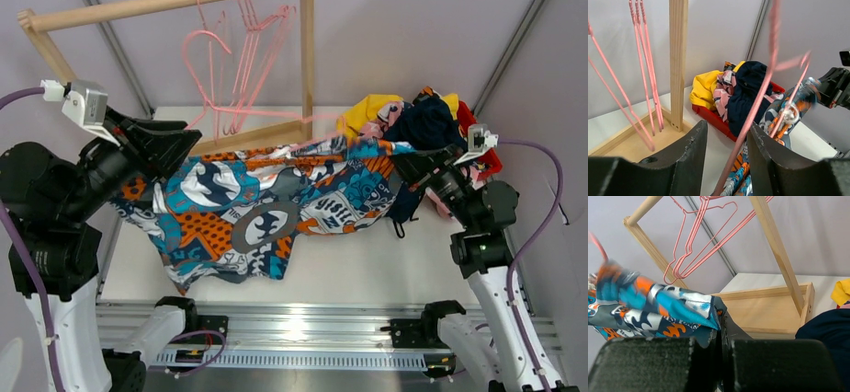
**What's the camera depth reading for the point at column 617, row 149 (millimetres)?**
671

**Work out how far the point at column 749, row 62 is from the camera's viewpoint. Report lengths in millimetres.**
815

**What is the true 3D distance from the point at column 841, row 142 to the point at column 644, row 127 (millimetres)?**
916

